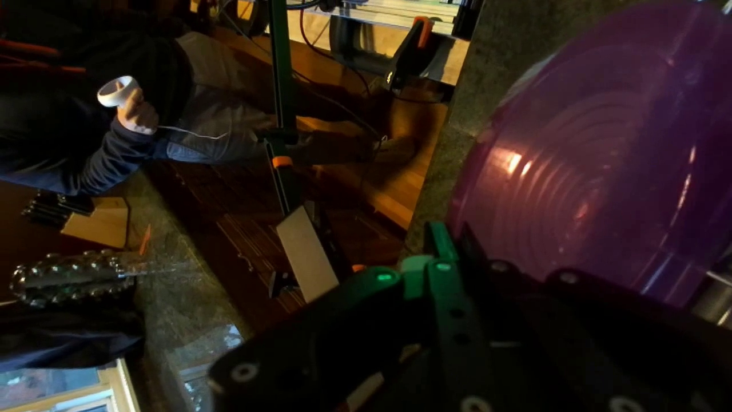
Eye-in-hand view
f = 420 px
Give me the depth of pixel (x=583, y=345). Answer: 8.6 centimetres
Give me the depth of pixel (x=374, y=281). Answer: 11.7 centimetres
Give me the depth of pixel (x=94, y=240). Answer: 145.8 centimetres
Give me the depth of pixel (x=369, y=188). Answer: 185.1 centimetres
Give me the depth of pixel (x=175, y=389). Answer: 128.4 centimetres
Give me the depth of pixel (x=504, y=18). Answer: 41.7 centimetres
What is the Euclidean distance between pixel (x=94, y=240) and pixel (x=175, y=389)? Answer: 59.7 centimetres
